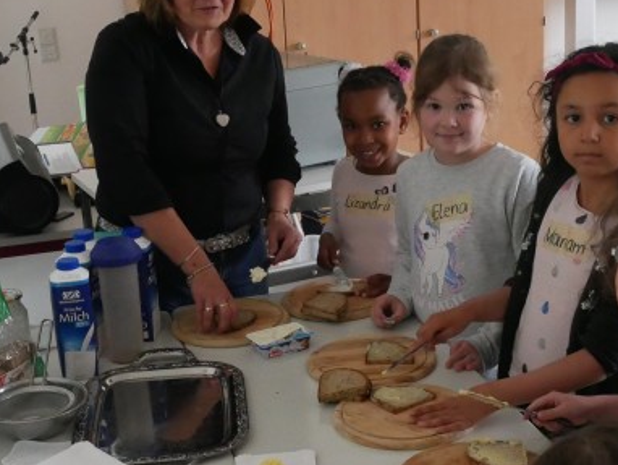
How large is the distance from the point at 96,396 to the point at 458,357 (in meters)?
0.63

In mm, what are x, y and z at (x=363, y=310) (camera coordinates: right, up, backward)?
(108, -156, -2059)

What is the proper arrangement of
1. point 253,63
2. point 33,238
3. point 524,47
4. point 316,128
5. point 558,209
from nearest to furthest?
point 558,209 < point 253,63 < point 33,238 < point 316,128 < point 524,47

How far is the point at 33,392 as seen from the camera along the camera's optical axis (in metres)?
1.65

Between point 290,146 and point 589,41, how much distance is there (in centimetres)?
387

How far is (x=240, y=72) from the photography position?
7.05 ft

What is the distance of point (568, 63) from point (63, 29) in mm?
3583

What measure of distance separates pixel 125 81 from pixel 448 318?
2.53ft

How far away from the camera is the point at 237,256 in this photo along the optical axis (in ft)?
7.30

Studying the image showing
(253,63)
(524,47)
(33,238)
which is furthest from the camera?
(524,47)

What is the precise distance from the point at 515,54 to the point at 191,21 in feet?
10.5

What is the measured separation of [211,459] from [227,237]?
758mm

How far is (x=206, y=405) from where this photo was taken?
5.44ft

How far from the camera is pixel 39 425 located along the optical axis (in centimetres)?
154

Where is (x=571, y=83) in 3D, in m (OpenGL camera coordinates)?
(0.43, 0.24, -1.72)

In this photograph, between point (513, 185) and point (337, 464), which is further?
point (513, 185)

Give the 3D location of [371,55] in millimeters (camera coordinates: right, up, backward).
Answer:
(285, 809, -4800)

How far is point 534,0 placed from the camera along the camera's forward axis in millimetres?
4926

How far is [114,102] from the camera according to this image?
2.00 metres

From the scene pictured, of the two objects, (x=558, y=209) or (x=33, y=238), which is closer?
(x=558, y=209)

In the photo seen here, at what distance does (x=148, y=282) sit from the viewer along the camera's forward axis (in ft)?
6.36

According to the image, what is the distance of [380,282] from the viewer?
7.12 ft
